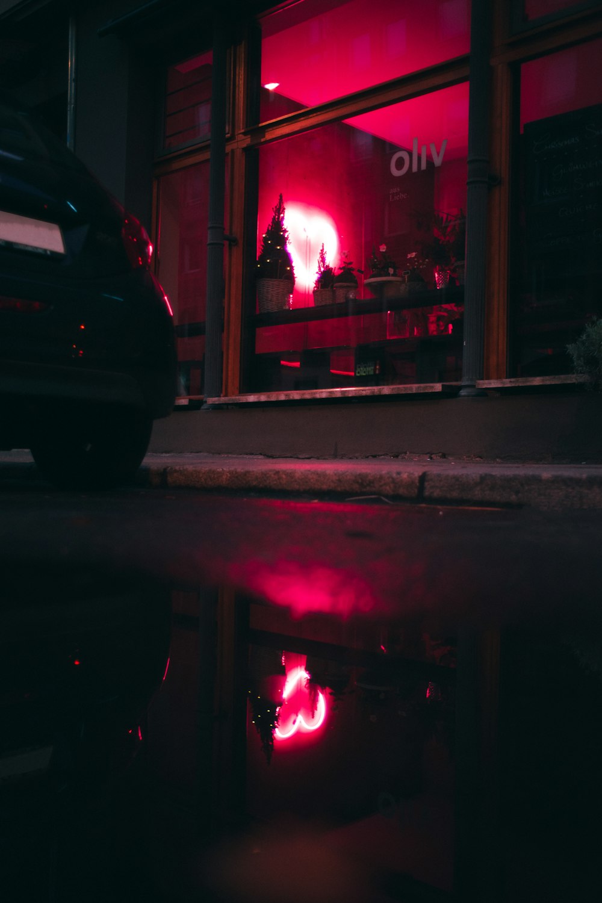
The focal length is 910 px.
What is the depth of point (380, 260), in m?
8.39
